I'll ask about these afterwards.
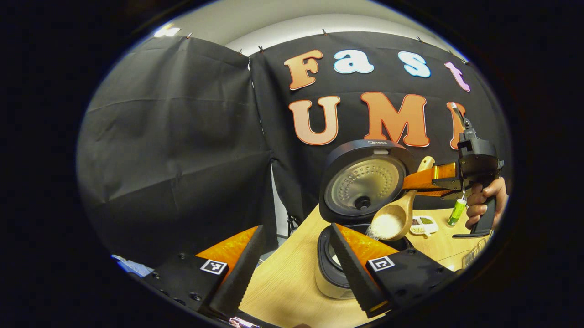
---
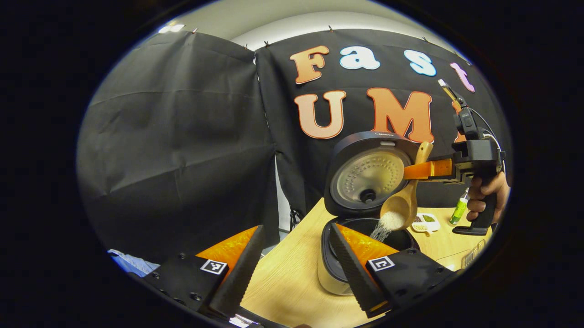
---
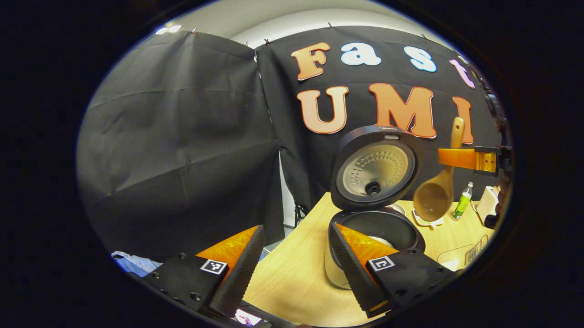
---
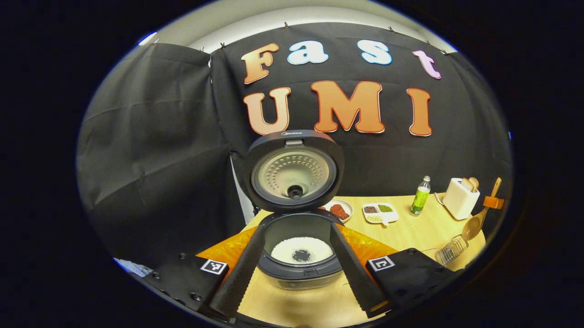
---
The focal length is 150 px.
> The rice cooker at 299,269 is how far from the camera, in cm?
20.9 centimeters
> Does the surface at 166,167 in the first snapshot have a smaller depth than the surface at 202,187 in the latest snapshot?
Yes
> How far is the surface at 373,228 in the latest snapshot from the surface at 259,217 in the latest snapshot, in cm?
48.9 centimeters
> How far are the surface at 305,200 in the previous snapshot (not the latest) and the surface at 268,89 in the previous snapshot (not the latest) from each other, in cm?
102.3 centimeters
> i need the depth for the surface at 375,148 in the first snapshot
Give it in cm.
22.8 centimeters
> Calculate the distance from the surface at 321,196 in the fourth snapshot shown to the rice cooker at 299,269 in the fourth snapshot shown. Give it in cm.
21.5 centimeters
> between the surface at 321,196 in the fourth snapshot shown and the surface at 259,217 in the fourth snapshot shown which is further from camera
The surface at 259,217 in the fourth snapshot shown
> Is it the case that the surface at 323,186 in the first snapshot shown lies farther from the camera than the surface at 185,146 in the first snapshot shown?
No
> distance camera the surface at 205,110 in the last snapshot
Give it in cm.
79.5 centimeters
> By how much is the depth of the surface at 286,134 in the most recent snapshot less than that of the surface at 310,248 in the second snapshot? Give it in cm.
16.2 centimeters
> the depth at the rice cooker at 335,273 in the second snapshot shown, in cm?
18.8 centimeters
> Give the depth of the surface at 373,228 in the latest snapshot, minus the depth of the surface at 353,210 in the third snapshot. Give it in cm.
6.0 centimeters
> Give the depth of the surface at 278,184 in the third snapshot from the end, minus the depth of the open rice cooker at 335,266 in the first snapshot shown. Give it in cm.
92.9 centimeters
